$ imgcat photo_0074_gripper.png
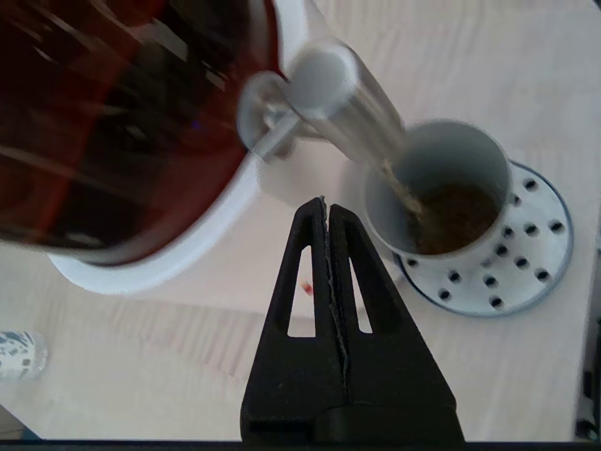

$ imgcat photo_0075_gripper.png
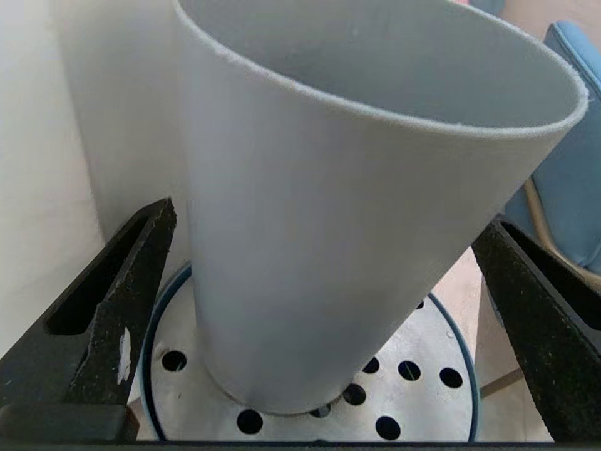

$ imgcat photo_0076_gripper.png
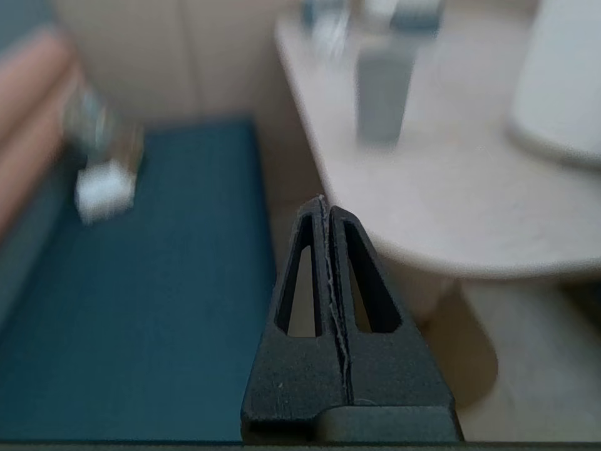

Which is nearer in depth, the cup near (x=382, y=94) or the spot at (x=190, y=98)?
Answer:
the cup near (x=382, y=94)
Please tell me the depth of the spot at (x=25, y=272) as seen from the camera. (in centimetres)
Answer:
roughly 81.7 centimeters
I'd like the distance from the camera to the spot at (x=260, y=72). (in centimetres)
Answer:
roughly 141.4 centimeters
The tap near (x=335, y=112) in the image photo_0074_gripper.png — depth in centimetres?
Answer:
roughly 13.2 centimeters
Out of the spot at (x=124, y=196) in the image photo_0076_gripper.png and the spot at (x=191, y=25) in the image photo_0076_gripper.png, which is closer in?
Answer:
the spot at (x=124, y=196) in the image photo_0076_gripper.png
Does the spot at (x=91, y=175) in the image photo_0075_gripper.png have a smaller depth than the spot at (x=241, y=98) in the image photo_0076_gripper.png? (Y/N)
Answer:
Y
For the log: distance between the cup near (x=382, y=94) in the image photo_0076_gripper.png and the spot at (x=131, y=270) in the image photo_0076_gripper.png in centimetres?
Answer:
roughly 59.4 centimeters
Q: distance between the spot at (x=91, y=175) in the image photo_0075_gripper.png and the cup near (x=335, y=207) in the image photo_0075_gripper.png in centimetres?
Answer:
roughly 6.1 centimeters
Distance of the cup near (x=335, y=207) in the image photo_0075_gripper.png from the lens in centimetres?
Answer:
roughly 5.7 centimeters
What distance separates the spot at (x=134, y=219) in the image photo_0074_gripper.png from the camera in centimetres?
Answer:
roughly 17.5 centimeters
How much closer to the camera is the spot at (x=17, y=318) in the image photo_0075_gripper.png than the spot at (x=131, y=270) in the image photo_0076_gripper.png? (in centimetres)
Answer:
71.5 centimeters
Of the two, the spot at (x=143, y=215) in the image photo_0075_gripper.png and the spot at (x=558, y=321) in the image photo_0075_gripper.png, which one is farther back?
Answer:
the spot at (x=143, y=215) in the image photo_0075_gripper.png
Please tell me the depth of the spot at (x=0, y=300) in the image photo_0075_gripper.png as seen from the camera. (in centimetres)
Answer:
roughly 9.5 centimeters
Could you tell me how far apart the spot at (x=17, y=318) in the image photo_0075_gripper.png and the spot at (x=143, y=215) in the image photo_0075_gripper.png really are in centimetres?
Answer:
roughly 4.1 centimeters
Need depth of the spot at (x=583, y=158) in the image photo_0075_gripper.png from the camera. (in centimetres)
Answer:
roughly 57.3 centimeters
